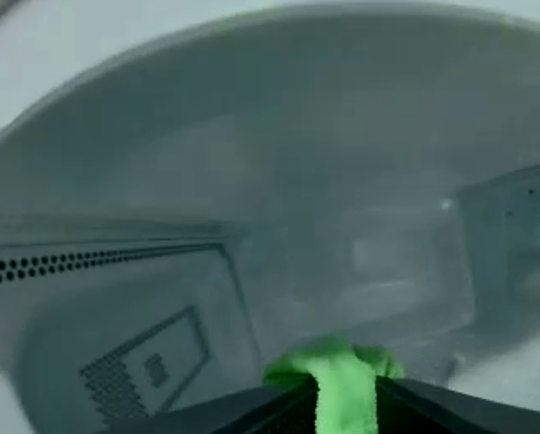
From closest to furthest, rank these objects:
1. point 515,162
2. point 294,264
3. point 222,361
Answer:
point 515,162
point 222,361
point 294,264

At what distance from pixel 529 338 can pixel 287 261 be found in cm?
27.9

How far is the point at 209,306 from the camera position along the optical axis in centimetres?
25.7

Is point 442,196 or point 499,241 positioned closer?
point 499,241

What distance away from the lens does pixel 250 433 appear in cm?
6.0

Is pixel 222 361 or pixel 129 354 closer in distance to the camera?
pixel 129 354

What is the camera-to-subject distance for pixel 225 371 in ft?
0.791

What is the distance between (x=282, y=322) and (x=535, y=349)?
0.918 feet

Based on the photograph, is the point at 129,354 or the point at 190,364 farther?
the point at 190,364

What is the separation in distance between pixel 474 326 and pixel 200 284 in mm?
334

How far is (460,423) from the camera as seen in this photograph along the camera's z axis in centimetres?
4.3

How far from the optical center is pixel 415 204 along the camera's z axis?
0.261 metres

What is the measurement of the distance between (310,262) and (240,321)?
106 millimetres

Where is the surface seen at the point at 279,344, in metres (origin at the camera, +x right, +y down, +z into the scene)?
(0.005, 0.153, 0.283)

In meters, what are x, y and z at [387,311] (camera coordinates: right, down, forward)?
(0.139, 0.115, 0.267)

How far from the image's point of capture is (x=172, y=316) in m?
0.211

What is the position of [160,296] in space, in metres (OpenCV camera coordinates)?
(-0.093, 0.063, 0.205)

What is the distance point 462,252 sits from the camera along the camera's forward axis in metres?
0.253

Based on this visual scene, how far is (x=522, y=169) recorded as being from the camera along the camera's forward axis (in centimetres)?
14.7

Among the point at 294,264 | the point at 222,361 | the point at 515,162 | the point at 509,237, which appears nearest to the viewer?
the point at 515,162

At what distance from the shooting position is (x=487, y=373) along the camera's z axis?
0.532 feet

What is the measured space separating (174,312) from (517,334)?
1.127 feet

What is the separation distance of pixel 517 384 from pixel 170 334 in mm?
326
